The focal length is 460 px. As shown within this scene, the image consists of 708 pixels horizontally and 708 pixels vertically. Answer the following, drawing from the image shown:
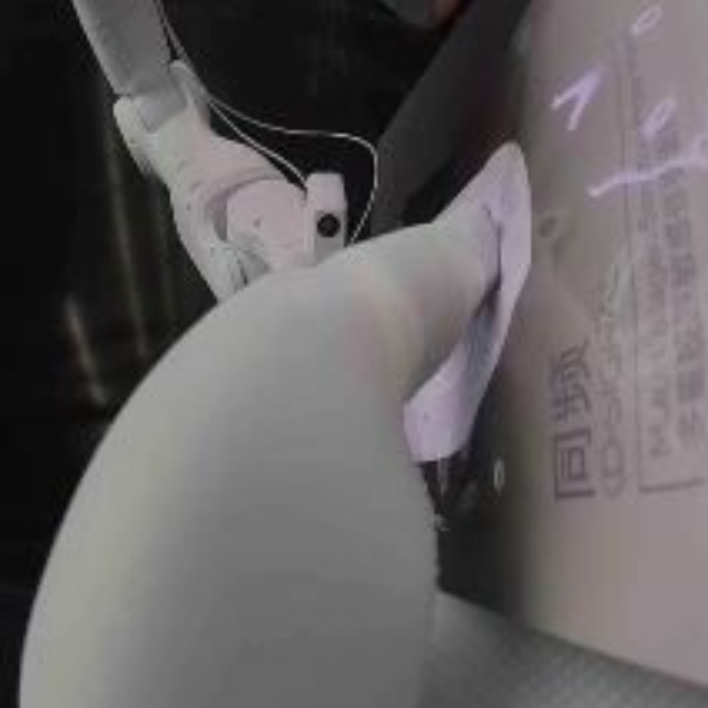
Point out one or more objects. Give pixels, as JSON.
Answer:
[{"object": "packet", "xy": [652, 238]}]

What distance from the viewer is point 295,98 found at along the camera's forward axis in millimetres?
1010

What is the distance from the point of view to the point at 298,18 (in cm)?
103.8

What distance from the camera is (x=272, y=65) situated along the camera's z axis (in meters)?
1.00

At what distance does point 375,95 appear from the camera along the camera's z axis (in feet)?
3.48

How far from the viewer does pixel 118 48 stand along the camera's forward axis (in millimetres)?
401

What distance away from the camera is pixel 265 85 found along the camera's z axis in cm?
99.6

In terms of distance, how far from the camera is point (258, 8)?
101.7 centimetres

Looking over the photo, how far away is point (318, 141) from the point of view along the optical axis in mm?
1008
